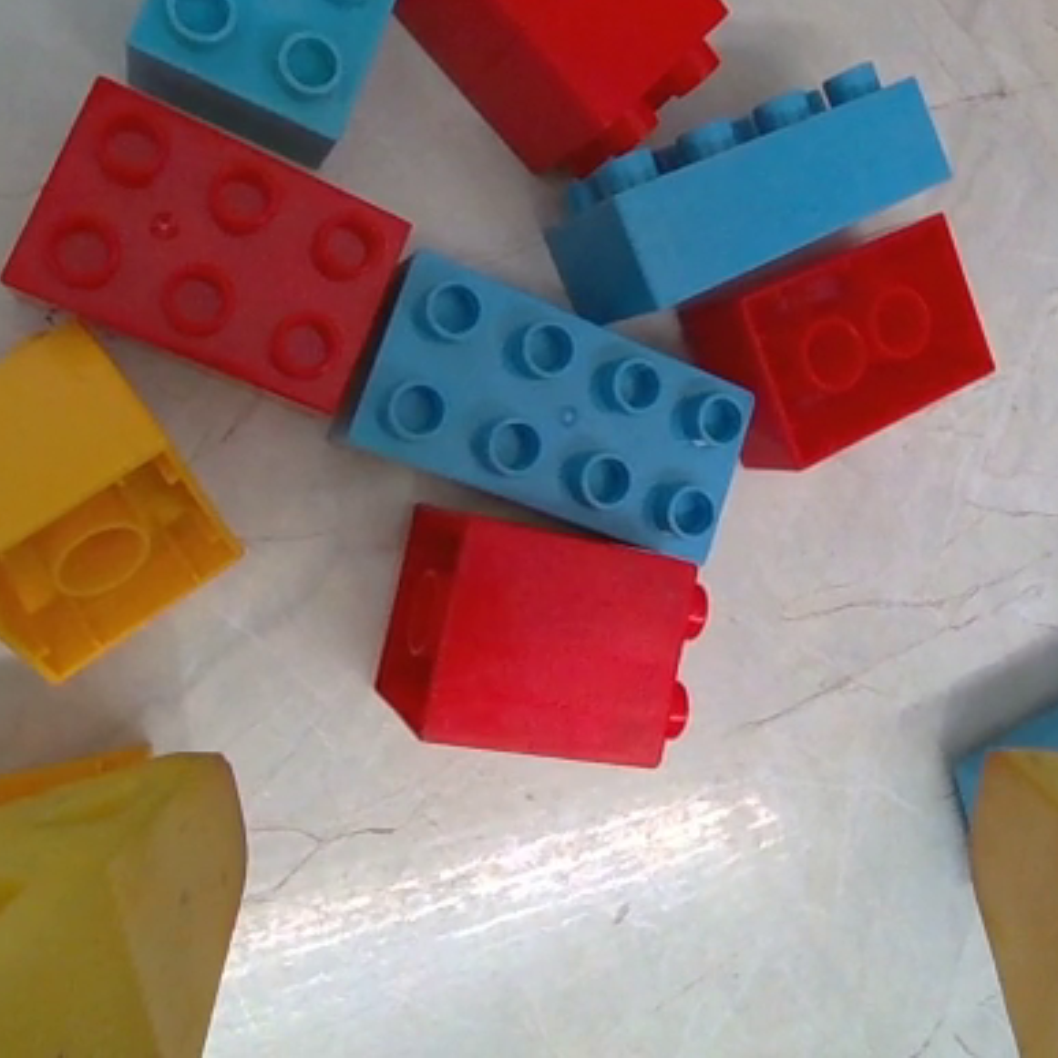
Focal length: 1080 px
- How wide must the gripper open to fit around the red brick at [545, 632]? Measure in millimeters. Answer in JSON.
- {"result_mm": 32}
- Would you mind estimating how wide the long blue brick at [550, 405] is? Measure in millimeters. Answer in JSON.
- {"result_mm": 31}
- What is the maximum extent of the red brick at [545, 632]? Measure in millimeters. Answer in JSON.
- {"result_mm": 48}
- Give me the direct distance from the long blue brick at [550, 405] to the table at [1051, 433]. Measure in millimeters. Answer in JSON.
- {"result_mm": 127}
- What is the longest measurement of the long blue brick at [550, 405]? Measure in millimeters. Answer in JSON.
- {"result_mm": 64}
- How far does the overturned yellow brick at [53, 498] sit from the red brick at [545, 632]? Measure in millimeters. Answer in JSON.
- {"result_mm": 68}
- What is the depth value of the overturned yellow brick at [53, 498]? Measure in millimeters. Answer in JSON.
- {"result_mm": 132}
